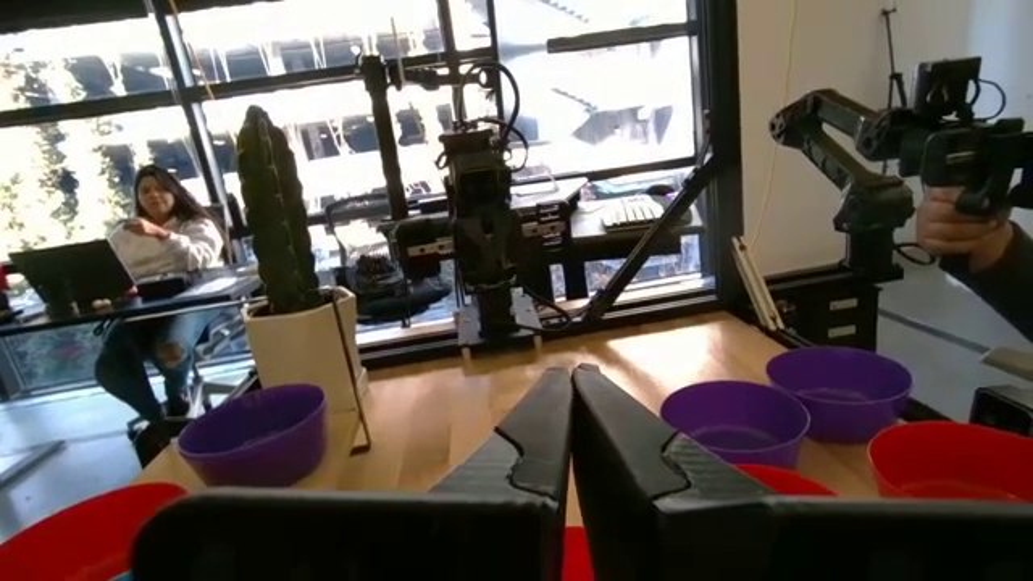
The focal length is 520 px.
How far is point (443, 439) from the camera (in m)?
0.564
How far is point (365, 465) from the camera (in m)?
0.534
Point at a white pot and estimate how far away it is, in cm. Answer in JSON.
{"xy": [292, 339], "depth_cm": 59.2}
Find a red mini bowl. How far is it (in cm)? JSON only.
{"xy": [938, 459], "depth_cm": 38.7}
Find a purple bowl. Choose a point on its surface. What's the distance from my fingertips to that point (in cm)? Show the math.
Where the fingertips would meet: at (569, 386), depth ≈ 11.0 cm
Purple bowl: at (234, 434), depth ≈ 49.4 cm
Forward = object depth − fingertip depth = 49.4 − 11.0 = 38.4 cm
Right of the fingertips ≈ -28.3 cm
Down from the fingertips ≈ 11.4 cm
Distance = √(forward² + right² + down²) = √(38.4² + (-28.3)² + 11.4²) = 49.0 cm
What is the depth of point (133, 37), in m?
2.832
